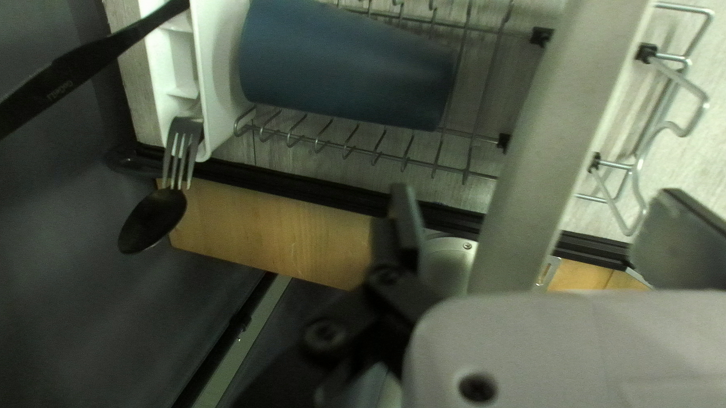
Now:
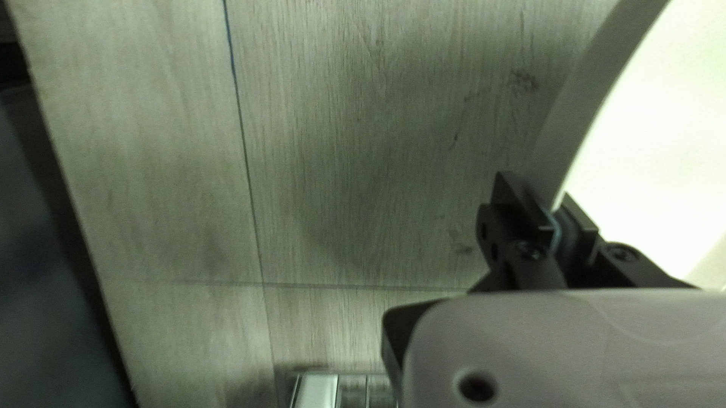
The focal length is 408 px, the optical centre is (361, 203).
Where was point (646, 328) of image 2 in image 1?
on the gripper
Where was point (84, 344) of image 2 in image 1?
out of view
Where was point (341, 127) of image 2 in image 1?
out of view
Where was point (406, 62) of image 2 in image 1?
out of view
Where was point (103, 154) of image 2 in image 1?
out of view
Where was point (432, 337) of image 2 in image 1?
on the gripper
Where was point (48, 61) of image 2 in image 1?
out of view
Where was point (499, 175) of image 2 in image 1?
on the gripper
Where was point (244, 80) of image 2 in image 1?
out of view
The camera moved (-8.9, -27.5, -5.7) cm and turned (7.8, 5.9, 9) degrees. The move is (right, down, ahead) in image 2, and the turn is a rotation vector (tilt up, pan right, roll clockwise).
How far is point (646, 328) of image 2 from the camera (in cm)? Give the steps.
In image 1: it moves with the camera, so can't triangulate
Estimated depth ≈ 7.3 cm
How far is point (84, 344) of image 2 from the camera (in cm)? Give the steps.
In image 1: out of view, so can't triangulate
Estimated depth ≈ 40.5 cm
